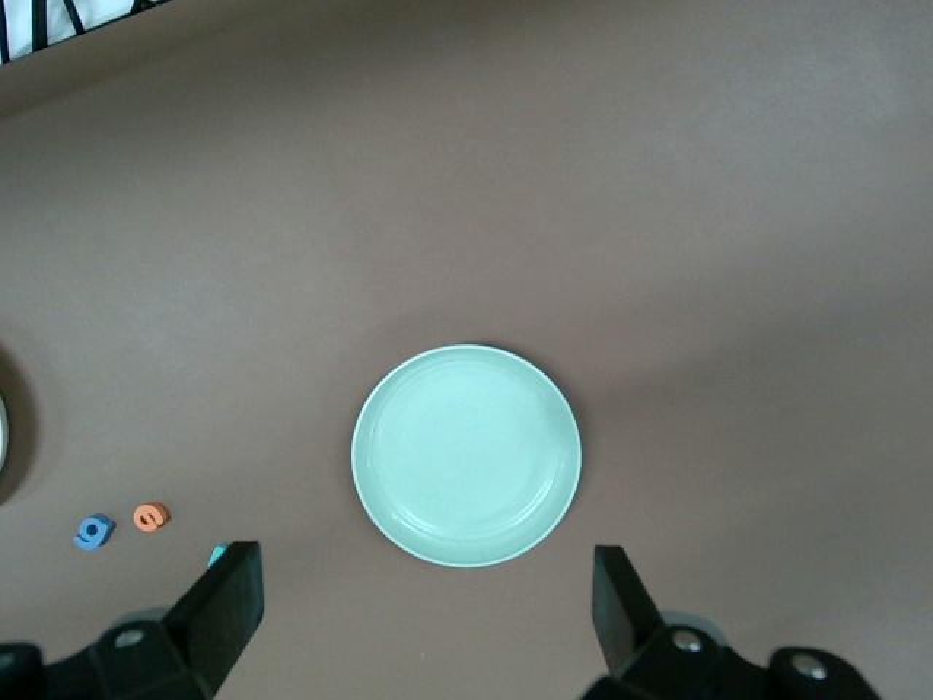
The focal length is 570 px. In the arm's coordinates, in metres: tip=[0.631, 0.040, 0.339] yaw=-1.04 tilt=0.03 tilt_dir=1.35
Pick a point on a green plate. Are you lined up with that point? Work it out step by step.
Green plate: at (467, 454)
Where the gripper would land: (463, 384)
Offset right in the picture ~ 0.003 m
Offset up in the picture ~ -0.064 m
Picture right, in the arm's axes = (cos(yaw), sin(yaw)) = (cos(-1.04), sin(-1.04)) = (0.506, -0.862)
Picture up, in the arm's axes = (-sin(yaw), cos(yaw)) = (0.862, 0.506)
Move = offset right * picture right + offset up * picture up = 0.003 * (0.506, -0.862) + (-0.064) * (0.862, 0.506) = (-0.054, -0.035) m
Goal = tip + move = (0.631, 0.040) + (-0.054, -0.035) = (0.577, 0.005) m
Length of the move = sqrt((-0.054)**2 + (-0.035)**2) = 0.064 m
Lined up (within 0.02 m)? 0.064 >= 0.02, so no
